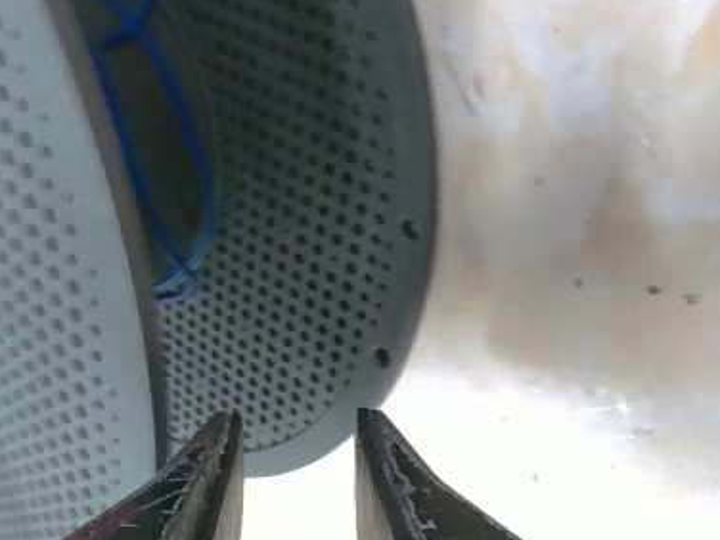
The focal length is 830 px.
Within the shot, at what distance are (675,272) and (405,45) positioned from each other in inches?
2.25

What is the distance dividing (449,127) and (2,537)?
0.411ft

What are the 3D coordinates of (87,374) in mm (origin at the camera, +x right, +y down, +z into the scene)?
(-40, 15, 120)

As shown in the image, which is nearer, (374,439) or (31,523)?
(374,439)

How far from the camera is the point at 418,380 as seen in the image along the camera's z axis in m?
0.171

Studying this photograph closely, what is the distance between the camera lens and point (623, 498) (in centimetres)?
14.7

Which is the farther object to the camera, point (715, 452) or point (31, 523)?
point (31, 523)

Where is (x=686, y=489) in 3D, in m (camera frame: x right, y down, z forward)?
(0.054, 0.036, 0.138)

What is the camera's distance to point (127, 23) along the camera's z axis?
0.576 ft

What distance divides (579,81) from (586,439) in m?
0.063

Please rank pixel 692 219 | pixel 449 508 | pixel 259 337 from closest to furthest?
pixel 449 508 < pixel 692 219 < pixel 259 337

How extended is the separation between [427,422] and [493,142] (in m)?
0.063

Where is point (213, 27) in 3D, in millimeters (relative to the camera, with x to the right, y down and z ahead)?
(-29, -48, 165)

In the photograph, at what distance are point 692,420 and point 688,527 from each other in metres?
0.021

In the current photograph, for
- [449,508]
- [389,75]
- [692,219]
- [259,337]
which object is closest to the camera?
[449,508]

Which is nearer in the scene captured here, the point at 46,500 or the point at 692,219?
the point at 692,219

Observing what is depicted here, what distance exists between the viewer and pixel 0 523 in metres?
0.169

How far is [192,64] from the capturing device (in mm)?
171

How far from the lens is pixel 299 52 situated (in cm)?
15.5

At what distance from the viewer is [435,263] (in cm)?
15.7

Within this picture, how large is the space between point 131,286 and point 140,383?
0.015m

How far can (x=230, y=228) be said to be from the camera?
7.14 inches

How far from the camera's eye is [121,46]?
17.8 centimetres
